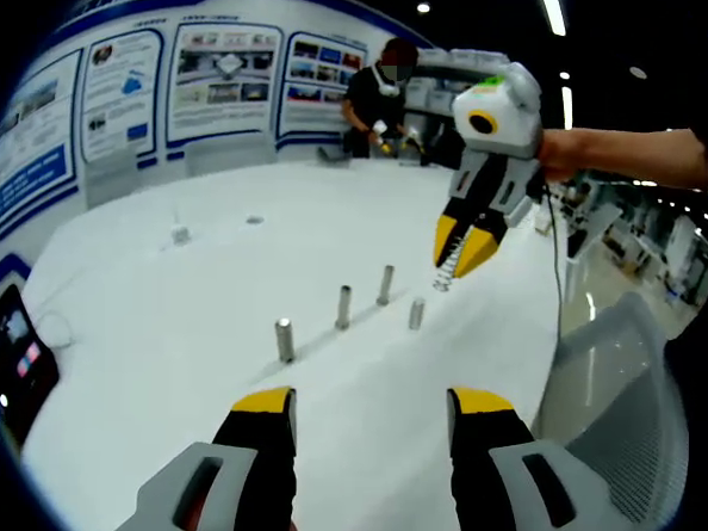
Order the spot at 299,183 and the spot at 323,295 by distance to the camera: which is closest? The spot at 323,295, I think.
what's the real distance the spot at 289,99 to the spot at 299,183 It comes to 170.8 cm.
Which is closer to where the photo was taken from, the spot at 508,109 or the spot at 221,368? That's the spot at 508,109.
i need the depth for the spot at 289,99 Approximately 189.9 cm.
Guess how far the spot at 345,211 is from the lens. About 61.7 cm.
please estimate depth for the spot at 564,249 Somewhere near 67.4 cm.
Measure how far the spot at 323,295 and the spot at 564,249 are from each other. Somewhere around 86.3 cm.
